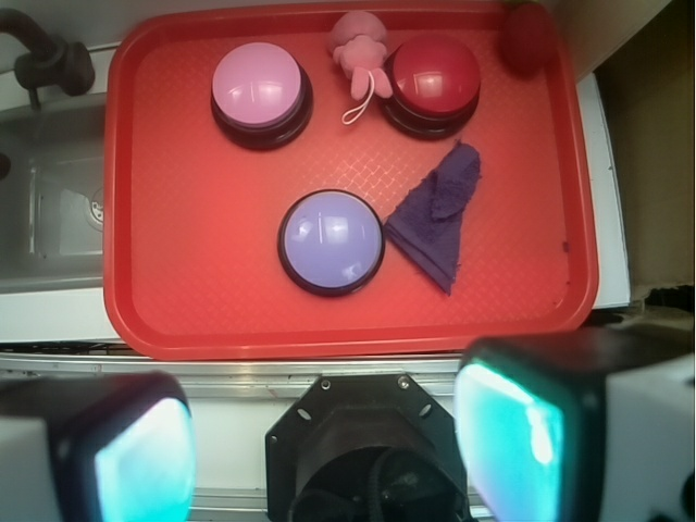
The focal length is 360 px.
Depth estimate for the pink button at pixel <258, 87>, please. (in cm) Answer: 27.5
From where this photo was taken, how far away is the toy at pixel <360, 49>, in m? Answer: 0.276
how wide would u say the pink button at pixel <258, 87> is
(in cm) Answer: 7.2
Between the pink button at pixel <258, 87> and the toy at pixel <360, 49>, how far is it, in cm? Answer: 8.6
